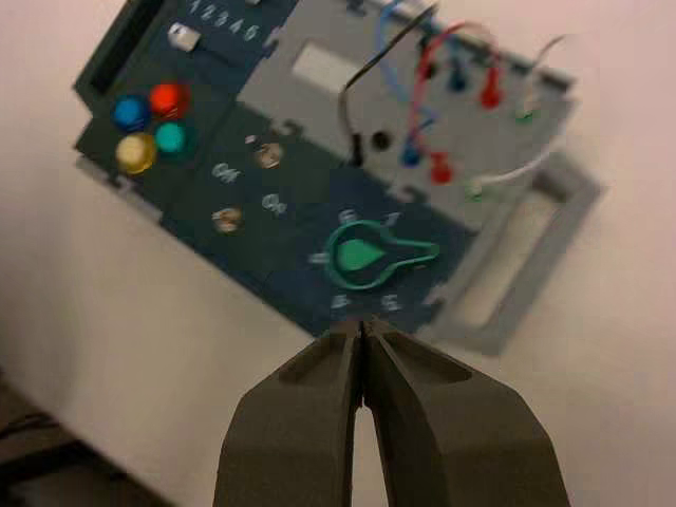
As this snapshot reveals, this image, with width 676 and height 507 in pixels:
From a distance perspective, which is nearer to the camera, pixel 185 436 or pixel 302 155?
pixel 302 155

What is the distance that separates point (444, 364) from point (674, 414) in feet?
0.999

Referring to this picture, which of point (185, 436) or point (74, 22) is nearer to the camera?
point (185, 436)

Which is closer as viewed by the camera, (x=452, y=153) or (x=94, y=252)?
(x=452, y=153)

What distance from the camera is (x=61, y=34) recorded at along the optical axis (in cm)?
51.3

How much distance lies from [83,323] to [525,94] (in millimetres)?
430

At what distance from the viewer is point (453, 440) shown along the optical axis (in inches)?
2.77

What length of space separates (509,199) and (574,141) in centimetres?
12.6

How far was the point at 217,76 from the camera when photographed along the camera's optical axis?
0.345 metres

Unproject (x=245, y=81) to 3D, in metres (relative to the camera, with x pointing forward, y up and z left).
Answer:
(0.337, 0.130, 0.070)

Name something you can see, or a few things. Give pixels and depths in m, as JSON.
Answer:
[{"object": "green dial", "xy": [367, 258], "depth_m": 0.286}]

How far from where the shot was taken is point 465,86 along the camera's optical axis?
0.292 m

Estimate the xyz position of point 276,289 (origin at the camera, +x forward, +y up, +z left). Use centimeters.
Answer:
(30.1, -2.4, 4.1)

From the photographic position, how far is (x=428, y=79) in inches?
11.80

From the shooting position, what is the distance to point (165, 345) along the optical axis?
408mm

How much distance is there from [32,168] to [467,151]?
1.527 ft

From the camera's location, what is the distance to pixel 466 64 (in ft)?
0.962

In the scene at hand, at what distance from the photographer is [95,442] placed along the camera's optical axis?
1.332 ft
